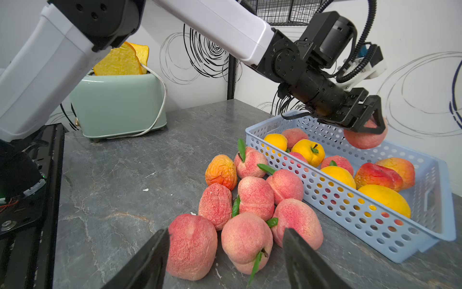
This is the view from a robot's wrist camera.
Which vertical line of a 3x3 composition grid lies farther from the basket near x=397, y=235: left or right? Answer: left
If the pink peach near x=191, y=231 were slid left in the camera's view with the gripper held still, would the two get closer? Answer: no
